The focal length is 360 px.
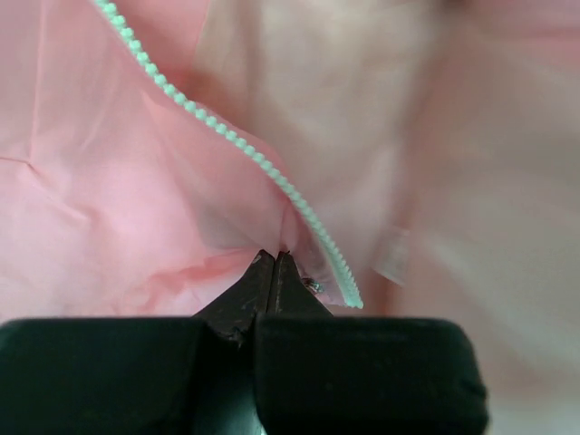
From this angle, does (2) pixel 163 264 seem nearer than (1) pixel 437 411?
No

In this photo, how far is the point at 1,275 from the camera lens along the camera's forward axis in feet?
0.61

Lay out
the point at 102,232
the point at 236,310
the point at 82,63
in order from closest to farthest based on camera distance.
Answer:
the point at 236,310, the point at 82,63, the point at 102,232

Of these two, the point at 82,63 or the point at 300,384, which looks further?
the point at 82,63

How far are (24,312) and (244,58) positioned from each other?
0.18 m

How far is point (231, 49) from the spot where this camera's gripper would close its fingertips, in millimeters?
103

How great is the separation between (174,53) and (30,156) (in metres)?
0.09

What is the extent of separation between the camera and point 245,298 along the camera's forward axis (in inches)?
3.65

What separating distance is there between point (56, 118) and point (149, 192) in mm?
56

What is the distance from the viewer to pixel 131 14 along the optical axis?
0.517 feet

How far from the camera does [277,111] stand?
0.18 metres

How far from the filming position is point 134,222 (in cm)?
19.3

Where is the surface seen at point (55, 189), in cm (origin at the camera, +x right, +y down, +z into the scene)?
(-12.2, -1.6, 18.3)

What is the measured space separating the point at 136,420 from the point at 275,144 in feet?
0.56

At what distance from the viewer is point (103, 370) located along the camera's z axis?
31mm

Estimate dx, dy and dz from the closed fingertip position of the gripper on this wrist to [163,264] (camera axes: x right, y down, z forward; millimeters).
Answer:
(-65, 8, 49)

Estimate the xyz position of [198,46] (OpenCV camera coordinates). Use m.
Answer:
(-0.043, -0.082, 0.167)

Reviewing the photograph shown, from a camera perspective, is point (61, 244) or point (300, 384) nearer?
point (300, 384)

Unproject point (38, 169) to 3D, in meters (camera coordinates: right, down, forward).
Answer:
(-0.127, -0.026, 0.178)

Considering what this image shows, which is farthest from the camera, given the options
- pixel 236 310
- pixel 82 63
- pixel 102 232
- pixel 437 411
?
pixel 102 232

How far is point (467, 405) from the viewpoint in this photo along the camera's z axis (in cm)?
2.9

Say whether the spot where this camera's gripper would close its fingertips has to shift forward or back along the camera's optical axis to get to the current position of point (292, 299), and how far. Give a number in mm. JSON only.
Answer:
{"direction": "back", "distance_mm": 58}

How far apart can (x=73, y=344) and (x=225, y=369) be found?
0.02 meters

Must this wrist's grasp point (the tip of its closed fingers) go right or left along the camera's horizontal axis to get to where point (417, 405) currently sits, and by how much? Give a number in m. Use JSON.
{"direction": "right", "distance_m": 0.016}

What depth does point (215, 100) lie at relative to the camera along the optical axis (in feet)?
0.58

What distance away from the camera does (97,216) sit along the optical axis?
19.0cm
